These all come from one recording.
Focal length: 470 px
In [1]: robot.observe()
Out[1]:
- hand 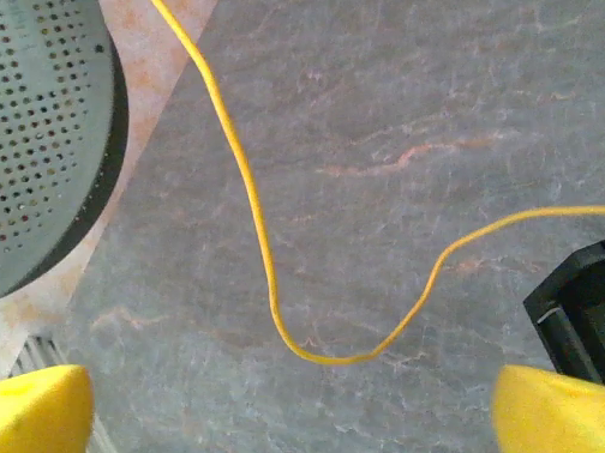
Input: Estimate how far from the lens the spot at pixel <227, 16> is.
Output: 26.9 in
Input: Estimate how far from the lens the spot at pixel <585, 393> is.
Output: 3.1 in
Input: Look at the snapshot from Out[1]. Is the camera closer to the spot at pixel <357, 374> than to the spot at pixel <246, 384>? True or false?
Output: true
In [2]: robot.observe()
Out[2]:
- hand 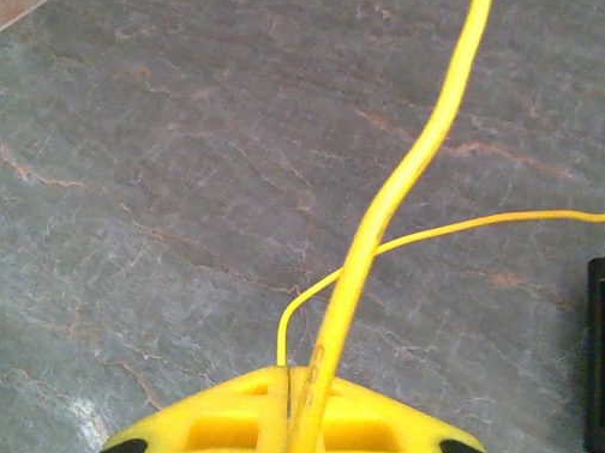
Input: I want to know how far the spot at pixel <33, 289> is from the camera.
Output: 15.0 in
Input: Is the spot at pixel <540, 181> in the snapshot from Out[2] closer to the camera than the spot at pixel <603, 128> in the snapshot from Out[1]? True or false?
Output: false
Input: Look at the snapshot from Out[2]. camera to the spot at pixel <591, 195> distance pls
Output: 14.2 in
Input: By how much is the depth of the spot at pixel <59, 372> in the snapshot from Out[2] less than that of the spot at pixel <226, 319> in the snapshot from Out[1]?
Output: 5.4 in
